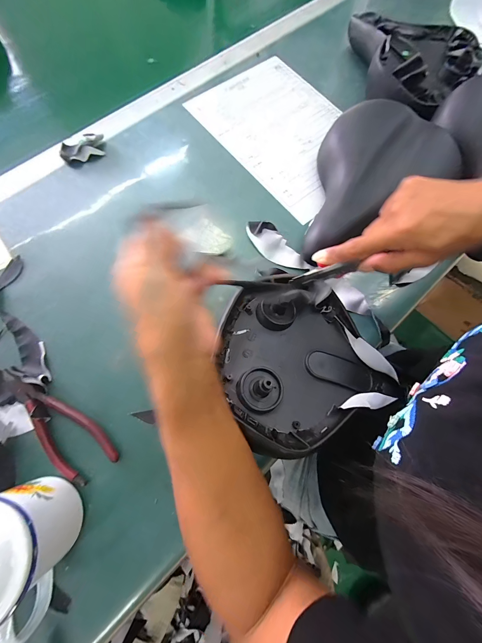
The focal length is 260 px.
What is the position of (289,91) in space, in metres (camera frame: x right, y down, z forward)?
(0.086, -0.409, 0.467)

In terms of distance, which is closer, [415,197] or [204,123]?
[415,197]

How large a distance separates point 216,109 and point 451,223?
1.362 feet

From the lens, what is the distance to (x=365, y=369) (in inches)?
11.25

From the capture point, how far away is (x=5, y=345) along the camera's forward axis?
31.4 centimetres

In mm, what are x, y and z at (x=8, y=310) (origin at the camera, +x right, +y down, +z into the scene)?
(-289, -13, 328)

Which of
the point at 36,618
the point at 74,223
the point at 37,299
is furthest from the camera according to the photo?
the point at 74,223

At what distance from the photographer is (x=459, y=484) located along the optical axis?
0.13m

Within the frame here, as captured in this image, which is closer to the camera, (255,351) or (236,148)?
(255,351)

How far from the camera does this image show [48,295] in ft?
1.11

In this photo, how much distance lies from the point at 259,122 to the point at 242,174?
11.9 centimetres

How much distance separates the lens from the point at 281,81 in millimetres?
470

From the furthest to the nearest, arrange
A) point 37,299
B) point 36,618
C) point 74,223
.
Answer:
point 74,223 → point 37,299 → point 36,618

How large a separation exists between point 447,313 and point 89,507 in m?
1.25

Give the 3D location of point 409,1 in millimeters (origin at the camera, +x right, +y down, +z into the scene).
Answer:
(390, -737, 607)

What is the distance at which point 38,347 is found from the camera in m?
0.32

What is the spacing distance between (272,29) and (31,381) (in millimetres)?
721

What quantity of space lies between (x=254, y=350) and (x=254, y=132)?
1.227ft

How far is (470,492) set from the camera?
13.0cm

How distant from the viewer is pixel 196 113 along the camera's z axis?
437mm

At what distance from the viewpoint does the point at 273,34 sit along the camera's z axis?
50.1 cm

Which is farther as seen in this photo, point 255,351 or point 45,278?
point 45,278

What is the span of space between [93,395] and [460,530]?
335 millimetres
